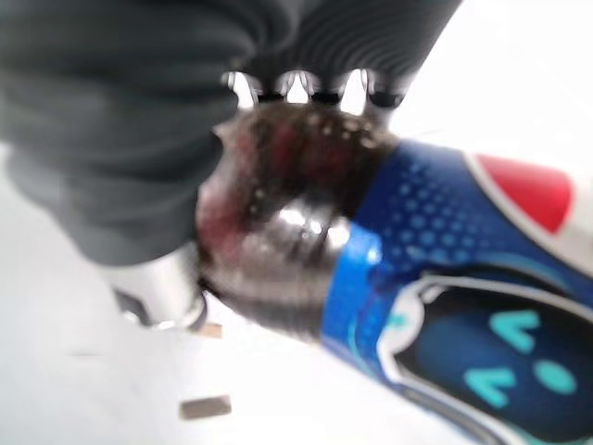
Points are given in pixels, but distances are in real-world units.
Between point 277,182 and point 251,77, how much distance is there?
56 millimetres

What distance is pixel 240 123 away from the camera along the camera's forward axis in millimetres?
92

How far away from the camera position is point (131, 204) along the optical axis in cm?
7.0

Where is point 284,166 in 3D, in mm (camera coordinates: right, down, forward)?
(1, -20, 82)

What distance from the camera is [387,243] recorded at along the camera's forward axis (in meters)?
0.066

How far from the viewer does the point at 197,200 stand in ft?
0.321

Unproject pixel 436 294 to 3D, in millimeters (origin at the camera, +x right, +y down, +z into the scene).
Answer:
(36, 13, 68)

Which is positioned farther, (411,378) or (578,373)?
(411,378)

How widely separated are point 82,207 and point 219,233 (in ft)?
0.124

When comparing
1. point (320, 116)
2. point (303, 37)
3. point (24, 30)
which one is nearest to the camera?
point (24, 30)

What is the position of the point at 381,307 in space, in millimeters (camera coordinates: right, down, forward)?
(20, 14, 60)

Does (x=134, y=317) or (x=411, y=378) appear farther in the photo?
(x=134, y=317)

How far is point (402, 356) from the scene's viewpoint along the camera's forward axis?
68mm

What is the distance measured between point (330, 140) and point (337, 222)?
0.081 feet

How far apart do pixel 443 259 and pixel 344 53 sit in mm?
55

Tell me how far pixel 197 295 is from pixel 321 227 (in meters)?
0.050

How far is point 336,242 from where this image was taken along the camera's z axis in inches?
3.21

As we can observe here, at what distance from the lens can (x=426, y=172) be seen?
0.075m

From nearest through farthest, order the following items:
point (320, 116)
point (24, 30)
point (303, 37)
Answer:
point (24, 30) → point (303, 37) → point (320, 116)

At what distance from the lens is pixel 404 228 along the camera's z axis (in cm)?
6.6

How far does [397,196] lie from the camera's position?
0.077 metres
